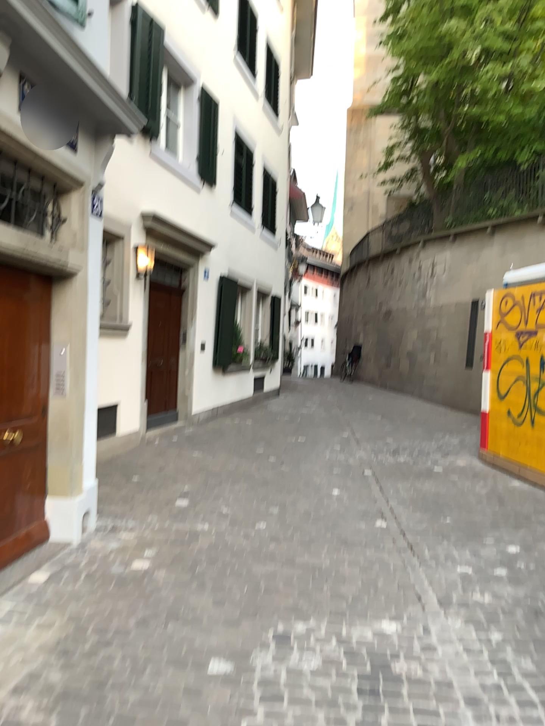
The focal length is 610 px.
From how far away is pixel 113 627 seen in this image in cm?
306

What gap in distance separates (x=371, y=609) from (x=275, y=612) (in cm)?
56

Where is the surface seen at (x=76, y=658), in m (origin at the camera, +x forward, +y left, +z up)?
(2.76, 0.90, -1.35)

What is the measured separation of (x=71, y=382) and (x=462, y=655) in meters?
2.90

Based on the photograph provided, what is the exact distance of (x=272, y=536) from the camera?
15.0ft

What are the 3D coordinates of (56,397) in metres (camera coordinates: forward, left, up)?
(4.13, 1.48, -0.25)

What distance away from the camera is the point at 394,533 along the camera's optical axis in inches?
187

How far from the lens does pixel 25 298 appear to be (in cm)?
378

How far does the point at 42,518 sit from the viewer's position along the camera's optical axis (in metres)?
4.09

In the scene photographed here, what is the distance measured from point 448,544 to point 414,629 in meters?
1.43

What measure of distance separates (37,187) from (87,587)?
2414 mm

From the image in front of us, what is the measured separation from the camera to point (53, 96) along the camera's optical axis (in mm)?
3600

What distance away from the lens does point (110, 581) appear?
3592mm

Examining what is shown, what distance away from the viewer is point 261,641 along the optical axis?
301cm

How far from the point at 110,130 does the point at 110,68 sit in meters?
1.07

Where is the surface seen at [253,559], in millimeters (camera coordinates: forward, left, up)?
(4090, 142, -1335)

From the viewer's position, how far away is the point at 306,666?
9.22 ft
